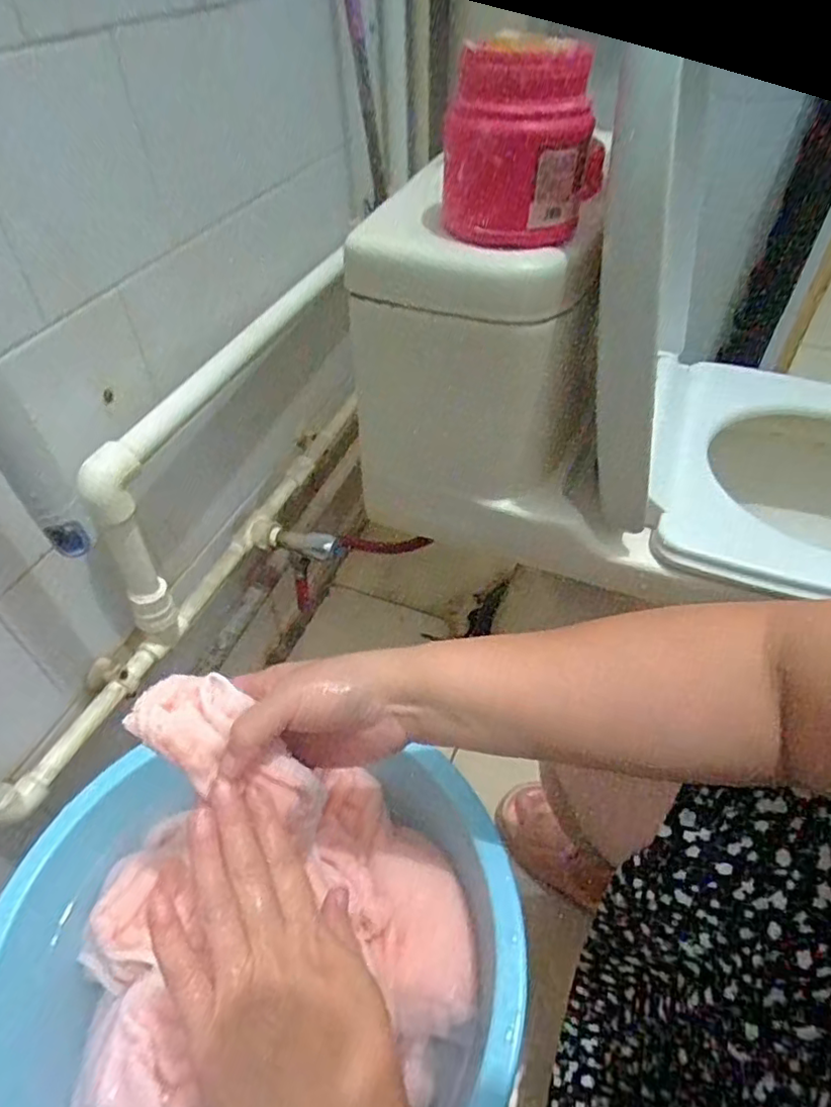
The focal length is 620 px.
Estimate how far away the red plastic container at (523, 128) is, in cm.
41.7
